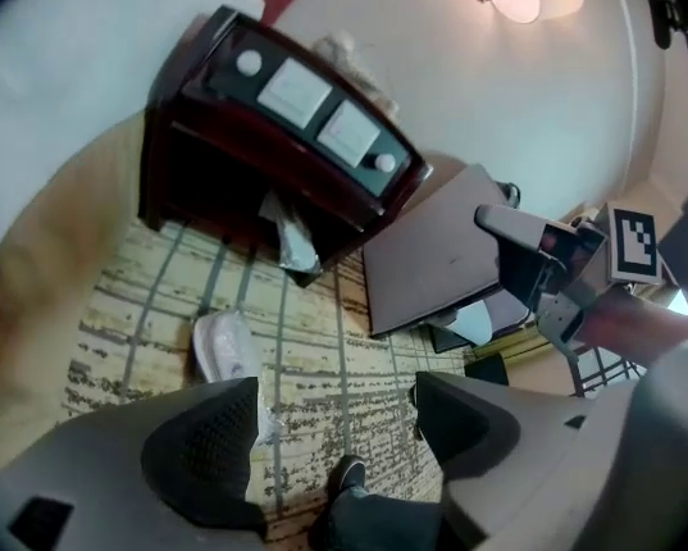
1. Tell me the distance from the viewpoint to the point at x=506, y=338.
1551 millimeters
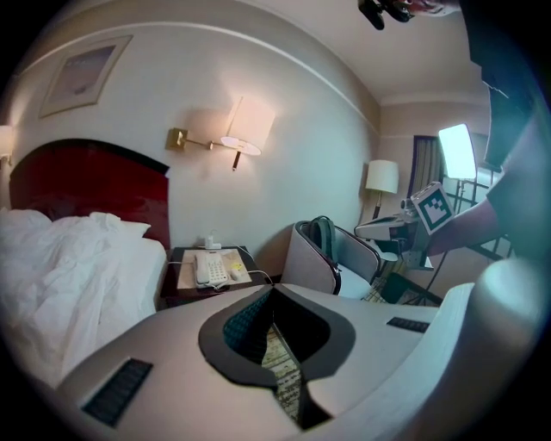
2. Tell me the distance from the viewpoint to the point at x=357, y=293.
826 millimeters
